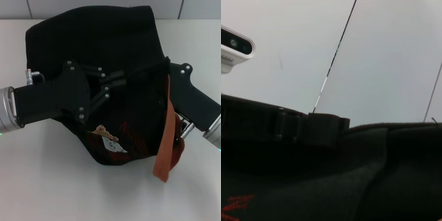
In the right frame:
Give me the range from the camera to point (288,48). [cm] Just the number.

84.5

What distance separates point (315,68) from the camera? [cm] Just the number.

90.7

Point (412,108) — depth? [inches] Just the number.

25.1

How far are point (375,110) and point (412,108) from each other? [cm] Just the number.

10.5

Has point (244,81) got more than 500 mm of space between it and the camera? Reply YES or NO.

YES

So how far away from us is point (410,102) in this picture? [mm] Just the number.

648

